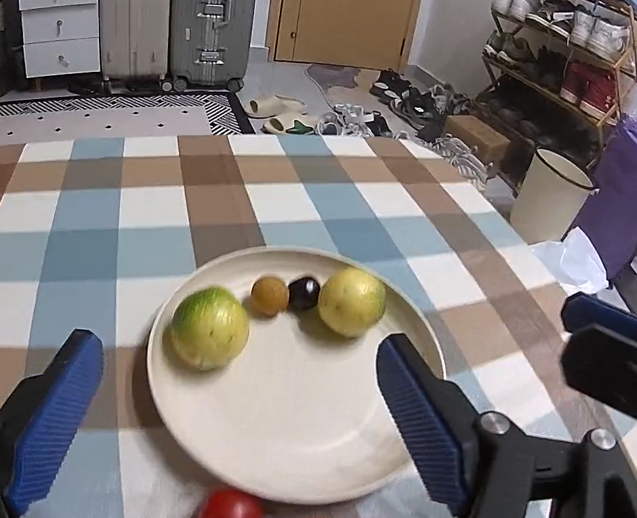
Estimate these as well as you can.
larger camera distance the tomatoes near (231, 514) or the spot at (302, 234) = spot at (302, 234)
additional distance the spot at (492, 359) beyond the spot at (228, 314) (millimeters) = 84
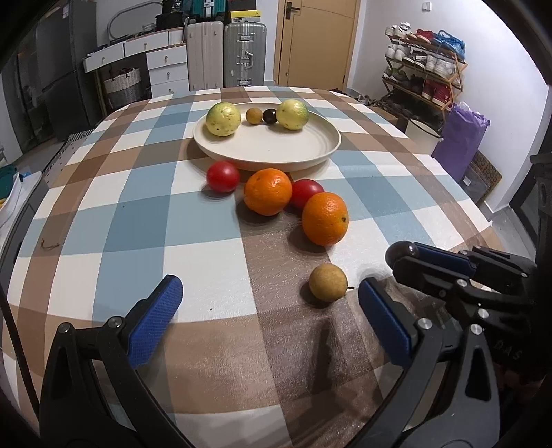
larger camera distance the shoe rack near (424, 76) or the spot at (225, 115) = shoe rack near (424, 76)
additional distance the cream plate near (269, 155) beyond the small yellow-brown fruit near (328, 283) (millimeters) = 128
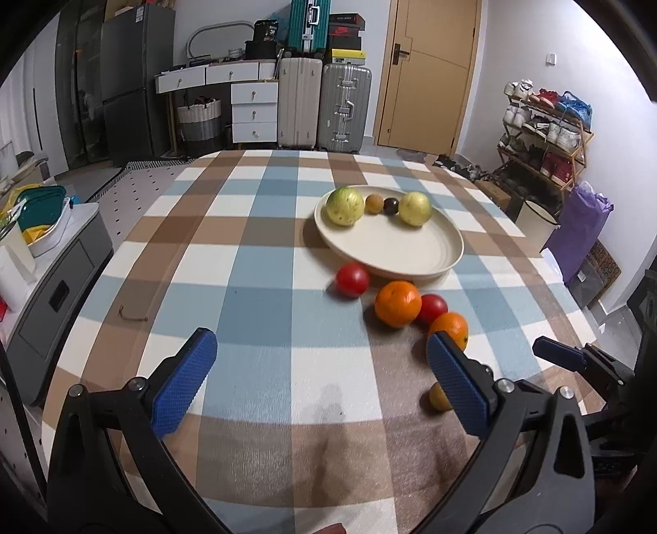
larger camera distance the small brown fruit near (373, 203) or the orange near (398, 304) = small brown fruit
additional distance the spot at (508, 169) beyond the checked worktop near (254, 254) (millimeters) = 1139
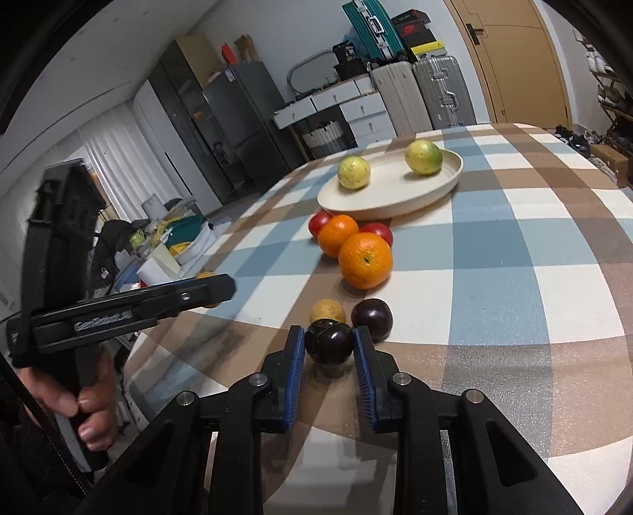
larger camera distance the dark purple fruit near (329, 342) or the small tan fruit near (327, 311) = small tan fruit
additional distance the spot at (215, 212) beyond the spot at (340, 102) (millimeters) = 1585
